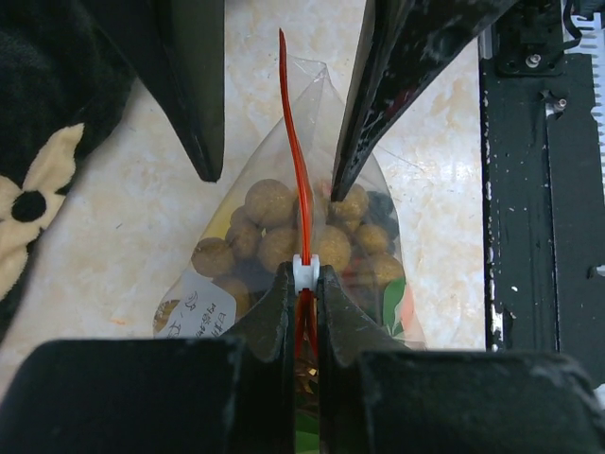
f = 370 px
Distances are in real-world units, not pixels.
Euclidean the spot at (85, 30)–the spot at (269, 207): 23.5 cm
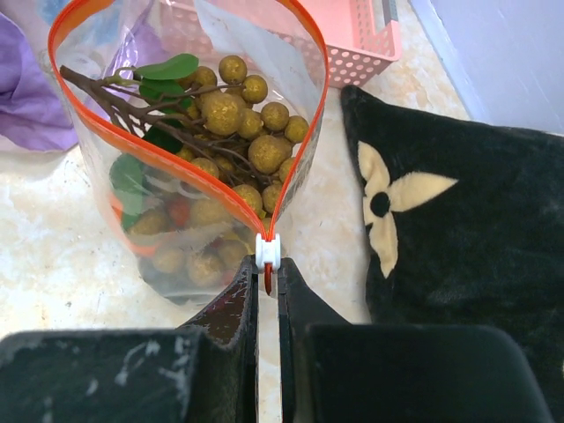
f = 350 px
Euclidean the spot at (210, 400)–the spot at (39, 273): 35.2 cm
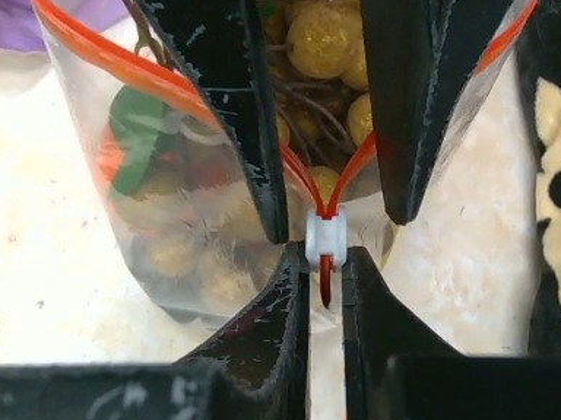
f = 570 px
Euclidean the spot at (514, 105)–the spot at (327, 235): 34.8 cm
